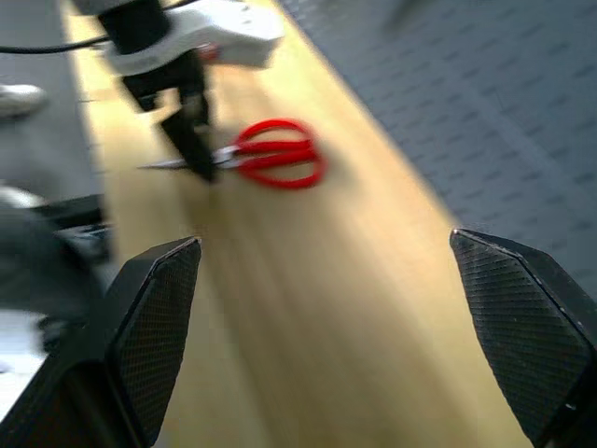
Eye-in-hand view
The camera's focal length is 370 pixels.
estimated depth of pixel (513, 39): 10.4 in
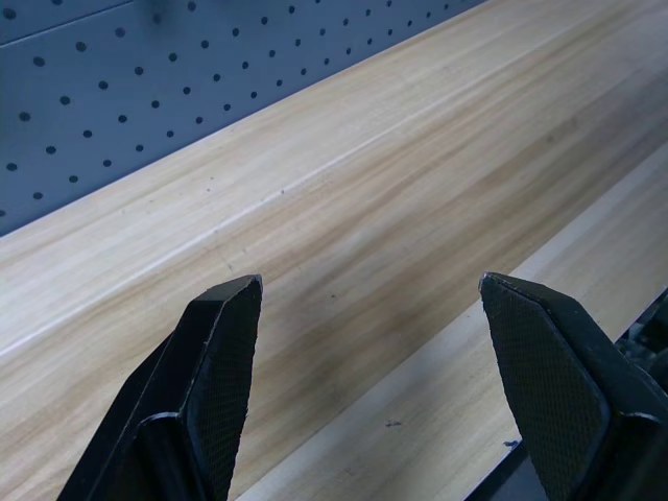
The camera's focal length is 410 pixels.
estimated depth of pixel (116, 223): 10.6 in
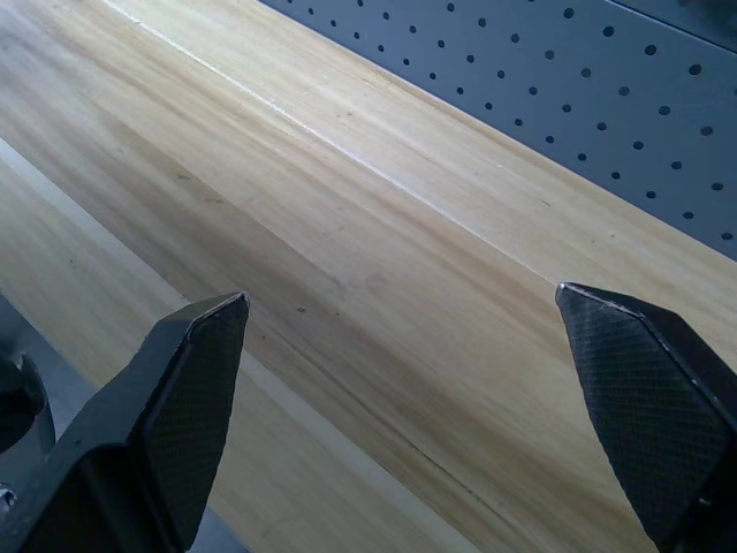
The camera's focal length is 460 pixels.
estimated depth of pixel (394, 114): 13.0 in
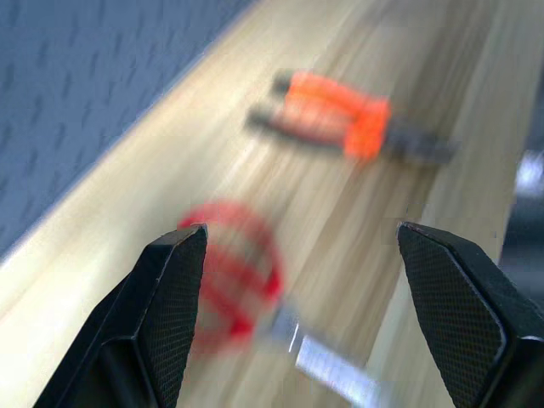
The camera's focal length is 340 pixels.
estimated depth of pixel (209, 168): 10.3 in
